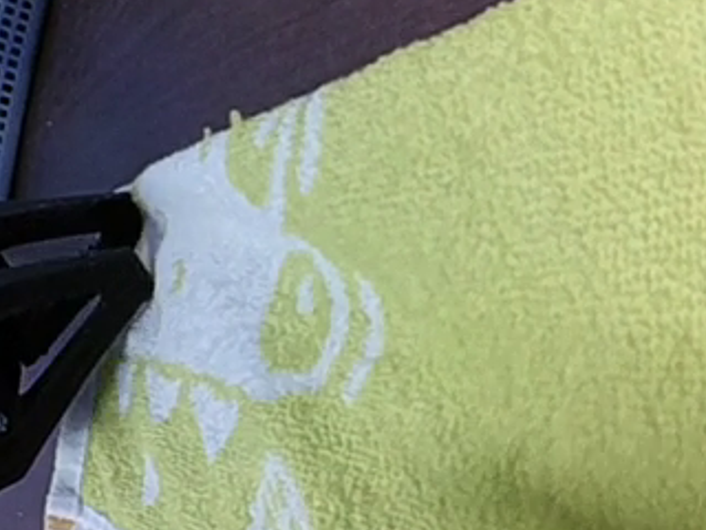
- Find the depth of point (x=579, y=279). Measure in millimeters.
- Approximately 100 mm
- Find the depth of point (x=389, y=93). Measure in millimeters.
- Approximately 139 mm
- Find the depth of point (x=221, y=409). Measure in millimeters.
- Approximately 173 mm
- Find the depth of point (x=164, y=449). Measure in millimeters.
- Approximately 192 mm
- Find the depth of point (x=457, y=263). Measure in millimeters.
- Approximately 119 mm
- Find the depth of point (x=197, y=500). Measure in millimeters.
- Approximately 176 mm
